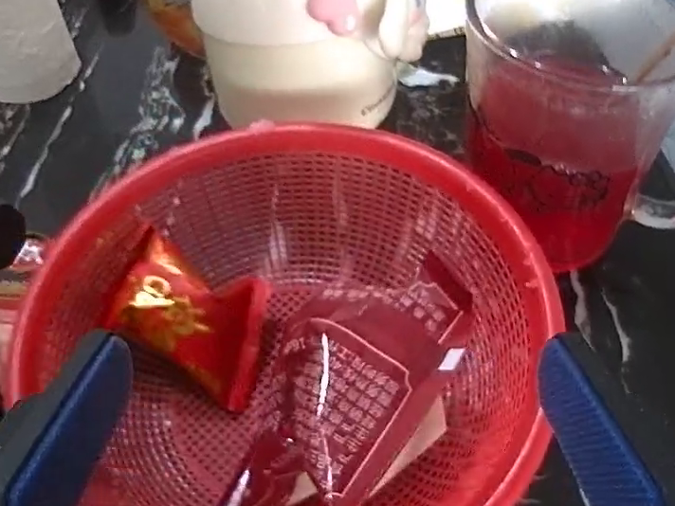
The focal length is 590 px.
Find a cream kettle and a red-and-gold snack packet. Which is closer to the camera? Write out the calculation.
Cream kettle: pixel (301, 12), depth ≈ 23.0 cm
Red-and-gold snack packet: pixel (182, 320), depth ≈ 19.7 cm
Comparison: 19.7 < 23.0
Closer: red-and-gold snack packet
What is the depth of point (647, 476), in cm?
6.6
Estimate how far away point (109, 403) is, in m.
0.099
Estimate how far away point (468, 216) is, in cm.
20.3
